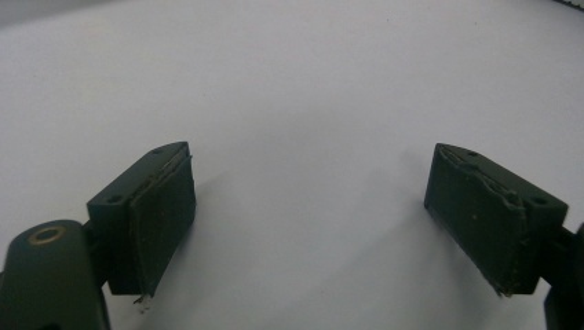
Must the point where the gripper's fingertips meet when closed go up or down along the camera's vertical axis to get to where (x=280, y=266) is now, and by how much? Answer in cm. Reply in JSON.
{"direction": "down", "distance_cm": 3.6}

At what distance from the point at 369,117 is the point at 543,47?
11.5 cm

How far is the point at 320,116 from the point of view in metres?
0.128

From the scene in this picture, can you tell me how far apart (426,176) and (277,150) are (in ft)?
0.188

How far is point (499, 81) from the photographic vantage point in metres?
0.143

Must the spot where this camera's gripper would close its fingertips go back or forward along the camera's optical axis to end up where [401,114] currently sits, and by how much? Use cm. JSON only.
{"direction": "forward", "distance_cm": 2.2}

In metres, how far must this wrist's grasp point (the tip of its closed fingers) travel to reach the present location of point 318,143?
0.014

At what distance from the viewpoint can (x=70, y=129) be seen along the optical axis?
12.1 centimetres

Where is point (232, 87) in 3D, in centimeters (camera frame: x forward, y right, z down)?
(13.7, -2.7, -3.6)

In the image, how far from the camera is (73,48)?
0.494ft

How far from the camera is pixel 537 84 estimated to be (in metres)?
0.142

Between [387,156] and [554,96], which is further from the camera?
[554,96]

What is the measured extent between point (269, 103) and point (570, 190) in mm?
121

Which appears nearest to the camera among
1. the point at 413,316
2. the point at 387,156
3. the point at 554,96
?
the point at 413,316

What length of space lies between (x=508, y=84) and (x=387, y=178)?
87mm

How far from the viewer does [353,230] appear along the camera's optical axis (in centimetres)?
9.9

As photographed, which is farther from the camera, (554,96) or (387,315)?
(554,96)

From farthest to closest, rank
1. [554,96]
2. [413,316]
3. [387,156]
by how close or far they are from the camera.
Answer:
[554,96] > [387,156] > [413,316]

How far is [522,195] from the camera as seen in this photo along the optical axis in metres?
0.060

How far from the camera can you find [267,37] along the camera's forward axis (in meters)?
0.159

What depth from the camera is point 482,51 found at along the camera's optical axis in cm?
15.6

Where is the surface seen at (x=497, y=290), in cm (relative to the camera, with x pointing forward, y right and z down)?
(6.4, 4.5, 2.7)

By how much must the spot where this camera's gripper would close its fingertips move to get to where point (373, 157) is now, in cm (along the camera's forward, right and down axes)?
(0.8, 2.7, 0.2)

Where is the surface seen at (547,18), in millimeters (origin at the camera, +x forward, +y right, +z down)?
(175, 151, -87)

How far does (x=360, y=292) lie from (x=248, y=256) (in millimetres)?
35

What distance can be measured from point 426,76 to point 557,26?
98mm

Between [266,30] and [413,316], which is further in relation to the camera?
[266,30]
